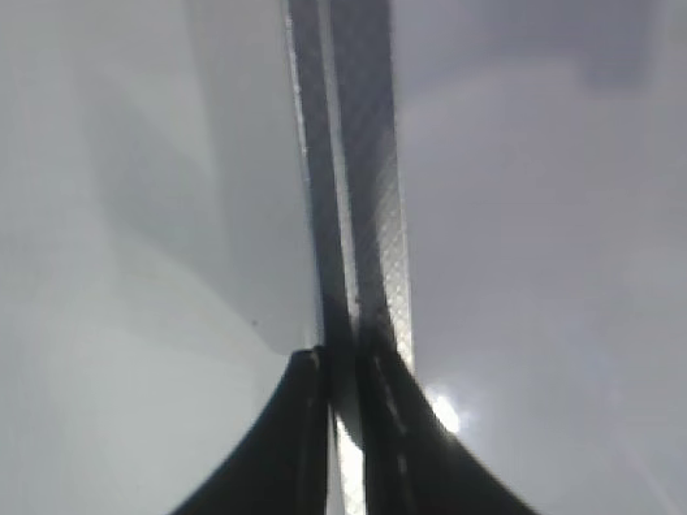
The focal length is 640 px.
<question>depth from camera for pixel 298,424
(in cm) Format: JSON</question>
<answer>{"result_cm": 9.1}</answer>
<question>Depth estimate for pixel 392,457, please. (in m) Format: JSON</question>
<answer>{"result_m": 0.084}</answer>
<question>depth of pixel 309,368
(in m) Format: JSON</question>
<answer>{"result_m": 0.106}</answer>
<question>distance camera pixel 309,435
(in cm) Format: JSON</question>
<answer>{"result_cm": 8.9}</answer>
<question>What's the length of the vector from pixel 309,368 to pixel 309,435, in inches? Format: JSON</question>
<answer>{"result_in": 0.7}</answer>
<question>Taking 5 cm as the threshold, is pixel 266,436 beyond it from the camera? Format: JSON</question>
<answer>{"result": true}</answer>
